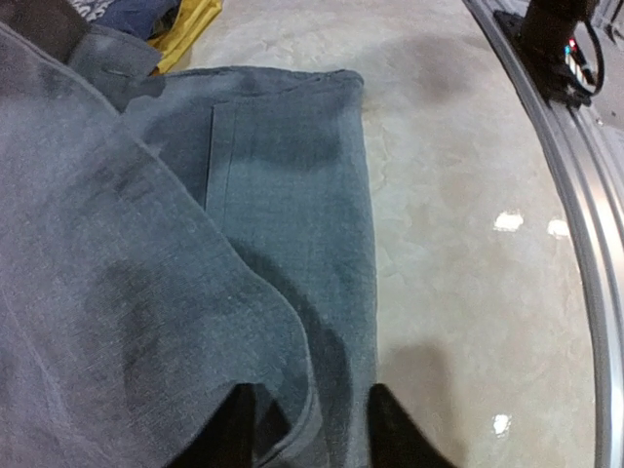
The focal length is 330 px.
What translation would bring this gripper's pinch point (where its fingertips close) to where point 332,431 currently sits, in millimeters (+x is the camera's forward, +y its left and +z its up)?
(40, -10, -41)

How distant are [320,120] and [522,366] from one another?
21.3 cm

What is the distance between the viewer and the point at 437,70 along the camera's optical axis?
277 mm

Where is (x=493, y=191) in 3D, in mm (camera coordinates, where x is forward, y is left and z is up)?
(207, -129, 26)

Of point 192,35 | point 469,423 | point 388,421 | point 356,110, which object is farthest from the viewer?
point 192,35

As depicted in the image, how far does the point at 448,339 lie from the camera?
0.162 meters

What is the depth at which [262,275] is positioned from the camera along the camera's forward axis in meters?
0.179

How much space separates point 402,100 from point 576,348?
22.7 centimetres

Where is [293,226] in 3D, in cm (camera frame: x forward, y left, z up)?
(19.3, 0.9, 0.1)

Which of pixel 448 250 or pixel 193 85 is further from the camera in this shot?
pixel 193 85

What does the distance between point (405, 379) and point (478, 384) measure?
1.64 inches

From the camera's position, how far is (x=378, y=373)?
157 mm

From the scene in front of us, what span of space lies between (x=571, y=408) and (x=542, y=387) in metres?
0.027

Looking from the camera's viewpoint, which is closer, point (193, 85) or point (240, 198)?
point (240, 198)

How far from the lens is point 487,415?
13.9 cm

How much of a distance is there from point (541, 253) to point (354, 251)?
12.9 cm

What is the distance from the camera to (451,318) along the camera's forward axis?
6.62 inches

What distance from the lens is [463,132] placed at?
0.772 feet

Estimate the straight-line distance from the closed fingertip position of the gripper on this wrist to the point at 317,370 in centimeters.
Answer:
6.0

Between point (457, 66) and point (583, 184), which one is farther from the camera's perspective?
point (457, 66)

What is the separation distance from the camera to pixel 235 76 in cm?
26.9

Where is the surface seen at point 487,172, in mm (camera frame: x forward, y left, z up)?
(215, -130, 41)

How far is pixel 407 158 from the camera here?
22.4 cm

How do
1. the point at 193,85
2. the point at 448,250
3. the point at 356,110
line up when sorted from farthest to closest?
the point at 193,85 > the point at 356,110 > the point at 448,250

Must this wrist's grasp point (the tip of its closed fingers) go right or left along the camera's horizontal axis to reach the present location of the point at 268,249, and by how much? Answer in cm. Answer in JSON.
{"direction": "left", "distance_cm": 2.4}

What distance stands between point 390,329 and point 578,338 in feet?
0.415

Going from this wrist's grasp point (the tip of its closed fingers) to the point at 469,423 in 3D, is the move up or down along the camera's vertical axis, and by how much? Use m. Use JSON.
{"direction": "down", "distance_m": 0.049}
